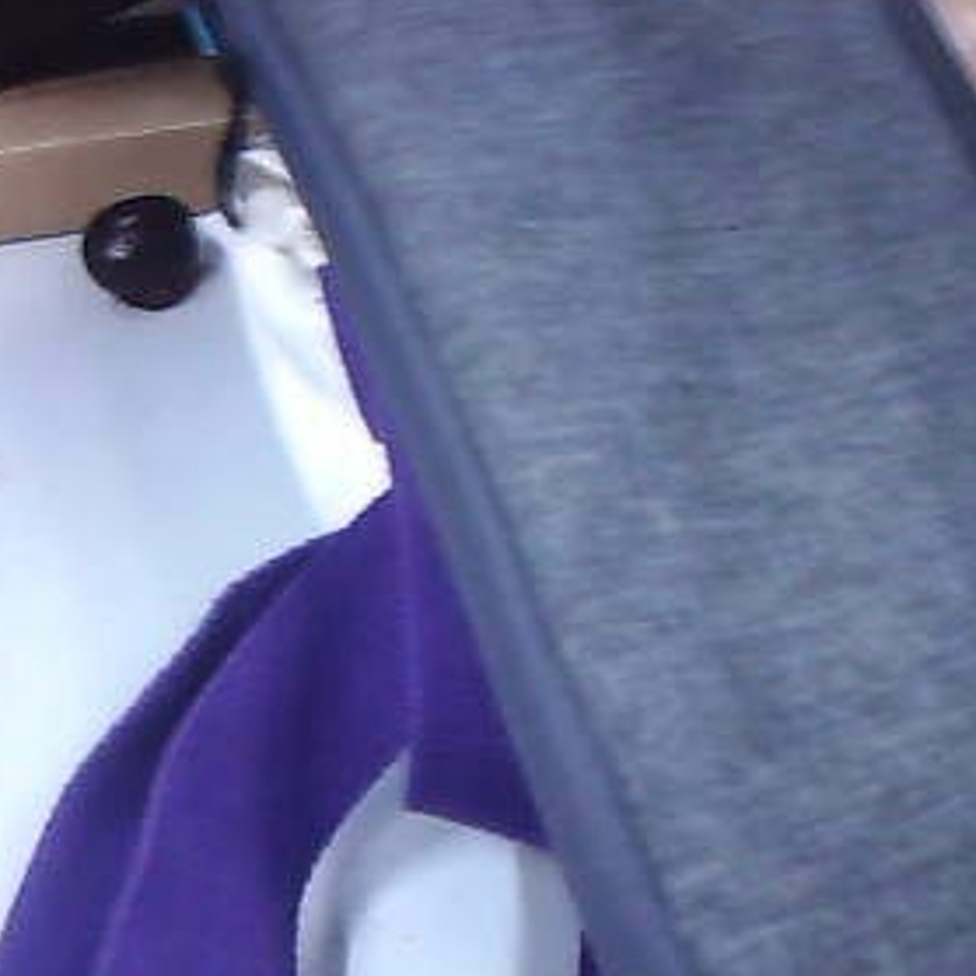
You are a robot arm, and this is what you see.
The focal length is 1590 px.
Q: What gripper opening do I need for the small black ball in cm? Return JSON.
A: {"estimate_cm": 2.9}
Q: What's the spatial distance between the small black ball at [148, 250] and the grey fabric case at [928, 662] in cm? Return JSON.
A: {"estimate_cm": 30.0}
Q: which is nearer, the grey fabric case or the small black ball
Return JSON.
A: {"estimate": "grey fabric case"}
